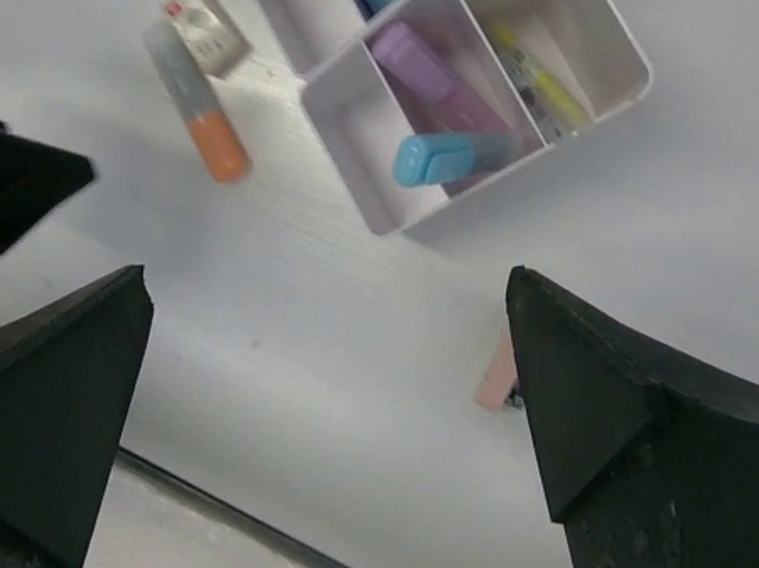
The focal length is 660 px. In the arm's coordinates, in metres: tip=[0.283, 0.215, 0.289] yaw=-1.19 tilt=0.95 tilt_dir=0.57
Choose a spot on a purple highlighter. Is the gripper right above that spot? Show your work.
Purple highlighter: pixel (407, 58)
Going straight down, the gripper lands at: (460, 251)
Gap right in the image ≈ -0.014 m
Gap up in the image ≈ 0.097 m
Image right, in the arm's axes = (cos(yaw), sin(yaw)) = (cos(-1.19), sin(-1.19)) = (0.372, -0.928)
Image up, in the arm's axes = (-sin(yaw), cos(yaw)) = (0.928, 0.372)
Move = gap right × image right + gap up × image up = -0.014 × (0.372, -0.928) + 0.097 × (0.928, 0.372) = (0.085, 0.049) m
New position = tip + move = (0.283, 0.215) + (0.085, 0.049) = (0.368, 0.264) m
Length of the move = √(0.085² + 0.049²) = 0.098 m
Lined up (within 0.02 m)? 0.098 ≥ 0.02, so no
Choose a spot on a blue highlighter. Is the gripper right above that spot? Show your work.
Blue highlighter: pixel (441, 159)
Going straight down, the gripper lands at: (460, 251)
Gap right in the image ≈ 0.007 m (as if seen from straight overhead; perspective puts the point's pixel left of the landing spot)
Gap up in the image ≈ 0.042 m
Image right, in the arm's axes = (cos(yaw), sin(yaw)) = (cos(-1.19), sin(-1.19)) = (0.372, -0.928)
Image up, in the arm's axes = (-sin(yaw), cos(yaw)) = (0.928, 0.372)
Move = gap right × image right + gap up × image up = 0.007 × (0.372, -0.928) + 0.042 × (0.928, 0.372) = (0.042, 0.009) m
New position = tip + move = (0.283, 0.215) + (0.042, 0.009) = (0.325, 0.224) m
Length of the move = √(0.042² + 0.009²) = 0.043 m
Lined up (within 0.02 m)? 0.043 ≥ 0.02, so no
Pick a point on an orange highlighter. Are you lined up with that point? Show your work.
Orange highlighter: pixel (208, 125)
Going straight down, the gripper lands at: (460, 251)
Gap right in the image ≈ -0.158 m
Gap up in the image ≈ 0.082 m
Image right, in the arm's axes = (cos(yaw), sin(yaw)) = (cos(-1.19), sin(-1.19)) = (0.372, -0.928)
Image up, in the arm's axes = (-sin(yaw), cos(yaw)) = (0.928, 0.372)
Move = gap right × image right + gap up × image up = -0.158 × (0.372, -0.928) + 0.082 × (0.928, 0.372) = (0.017, 0.177) m
New position = tip + move = (0.283, 0.215) + (0.017, 0.177) = (0.300, 0.392) m
Length of the move = √(0.017² + 0.177²) = 0.178 m
Lined up (within 0.02 m)? 0.178 ≥ 0.02, so no
